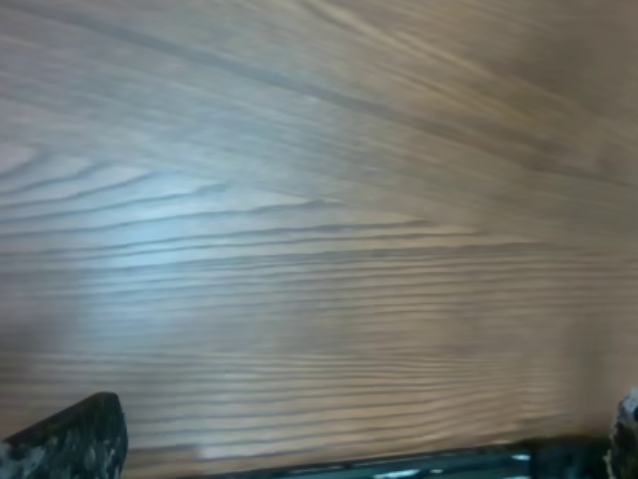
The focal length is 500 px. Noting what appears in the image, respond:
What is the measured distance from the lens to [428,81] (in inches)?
17.82

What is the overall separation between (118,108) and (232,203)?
95 millimetres

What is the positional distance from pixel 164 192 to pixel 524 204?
34.6 cm

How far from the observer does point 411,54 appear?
447mm

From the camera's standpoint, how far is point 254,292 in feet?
1.234

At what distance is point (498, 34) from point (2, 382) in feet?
1.643

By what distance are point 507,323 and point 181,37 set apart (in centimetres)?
37.8

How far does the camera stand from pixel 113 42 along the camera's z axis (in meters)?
0.346

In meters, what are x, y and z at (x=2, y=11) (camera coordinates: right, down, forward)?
(-0.187, -0.136, 0.322)

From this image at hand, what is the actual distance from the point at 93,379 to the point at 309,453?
165mm

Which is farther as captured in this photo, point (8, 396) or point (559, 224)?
point (559, 224)

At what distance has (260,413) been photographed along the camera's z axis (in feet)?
1.224

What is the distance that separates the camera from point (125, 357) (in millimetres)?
338

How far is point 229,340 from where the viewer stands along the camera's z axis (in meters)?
0.367

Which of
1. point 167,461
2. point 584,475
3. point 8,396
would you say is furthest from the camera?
point 584,475

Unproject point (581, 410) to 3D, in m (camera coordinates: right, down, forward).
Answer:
(0.289, 0.188, 0.519)

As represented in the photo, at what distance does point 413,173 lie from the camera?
1.443 feet

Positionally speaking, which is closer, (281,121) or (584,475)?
(281,121)

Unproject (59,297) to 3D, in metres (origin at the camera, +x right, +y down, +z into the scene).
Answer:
(-0.158, 0.036, 0.326)

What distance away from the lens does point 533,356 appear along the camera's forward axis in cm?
49.2

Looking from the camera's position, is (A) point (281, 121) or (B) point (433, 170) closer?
(A) point (281, 121)

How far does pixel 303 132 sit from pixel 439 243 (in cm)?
15.8

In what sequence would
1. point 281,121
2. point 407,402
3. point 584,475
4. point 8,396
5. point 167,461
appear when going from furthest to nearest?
point 584,475, point 407,402, point 281,121, point 167,461, point 8,396
